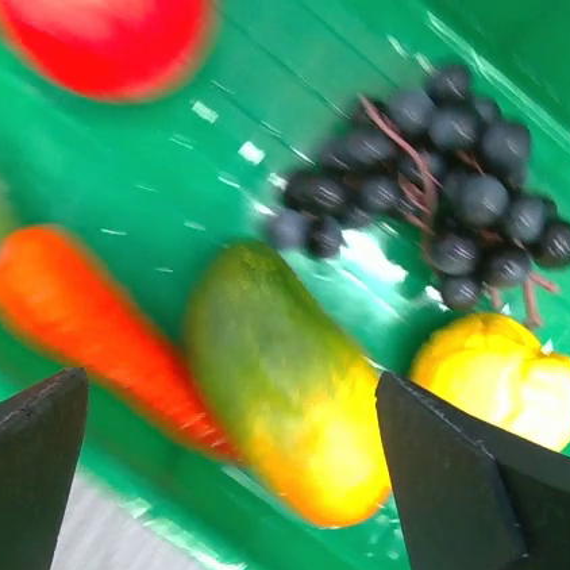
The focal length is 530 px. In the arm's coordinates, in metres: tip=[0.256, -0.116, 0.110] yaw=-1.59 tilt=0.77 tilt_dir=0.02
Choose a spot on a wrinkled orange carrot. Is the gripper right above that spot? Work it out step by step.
Wrinkled orange carrot: pixel (43, 284)
Spot straight below the gripper: (237, 357)
Error right in the picture ≈ -0.075 m
Error up in the picture ≈ 0.027 m
Picture right, in the arm's axes = (cos(yaw), sin(yaw)) = (cos(-1.59), sin(-1.59)) = (-0.019, -1.000)
Picture up, in the arm's axes = (-sin(yaw), cos(yaw)) = (1.000, -0.019)
Move = error right × picture right + error up × picture up = -0.075 × (-0.019, -1.000) + 0.027 × (1.000, -0.019) = (0.028, 0.074) m
Goal = tip + move = (0.256, -0.116) + (0.028, 0.074) = (0.284, -0.042) m
Length of the move = √(0.028² + 0.074²) = 0.079 m
Lined up (within 0.02 m)? 0.079 ≥ 0.02, so no
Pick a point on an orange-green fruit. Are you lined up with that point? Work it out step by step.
Orange-green fruit: pixel (287, 381)
Spot straight below the gripper: (237, 357)
Error right in the picture ≈ 0.018 m
Error up in the picture ≈ -0.008 m
Picture right, in the arm's axes = (cos(yaw), sin(yaw)) = (cos(-1.59), sin(-1.59)) = (-0.019, -1.000)
Picture up, in the arm's axes = (-sin(yaw), cos(yaw)) = (1.000, -0.019)
Move = error right × picture right + error up × picture up = 0.018 × (-0.019, -1.000) + (-0.008) × (1.000, -0.019) = (-0.008, -0.018) m
Goal = tip + move = (0.256, -0.116) + (-0.008, -0.018) = (0.248, -0.134) m
Length of the move = √((-0.008)² + (-0.018)²) = 0.01970 m
Lined up (within 0.02 m)? 0.01970 < 0.02, so yes
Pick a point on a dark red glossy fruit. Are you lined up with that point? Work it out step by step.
Dark red glossy fruit: pixel (110, 50)
Spot straight below the gripper: (237, 357)
Error right in the picture ≈ -0.043 m
Error up in the picture ≈ 0.106 m
Picture right, in the arm's axes = (cos(yaw), sin(yaw)) = (cos(-1.59), sin(-1.59)) = (-0.019, -1.000)
Picture up, in the arm's axes = (-sin(yaw), cos(yaw)) = (1.000, -0.019)
Move = error right × picture right + error up × picture up = -0.043 × (-0.019, -1.000) + 0.106 × (1.000, -0.019) = (0.107, 0.041) m
Goal = tip + move = (0.256, -0.116) + (0.107, 0.041) = (0.363, -0.075) m
Length of the move = √(0.107² + 0.041²) = 0.115 m
Lined up (within 0.02 m)? 0.115 ≥ 0.02, so no
